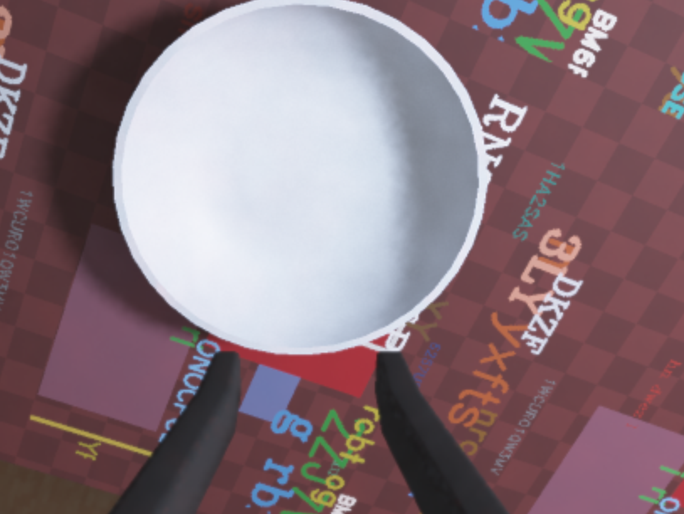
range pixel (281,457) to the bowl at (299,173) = 140 mm
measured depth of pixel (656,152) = 291 mm
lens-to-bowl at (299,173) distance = 279 mm
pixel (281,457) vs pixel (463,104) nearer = Pixel (463,104)
